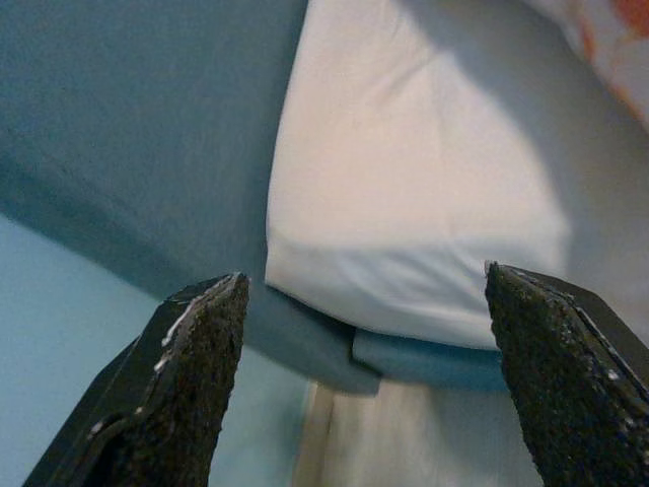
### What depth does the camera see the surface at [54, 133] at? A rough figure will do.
23 cm

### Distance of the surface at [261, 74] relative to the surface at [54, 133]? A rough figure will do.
20 cm

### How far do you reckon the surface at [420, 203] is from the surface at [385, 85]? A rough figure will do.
14 cm

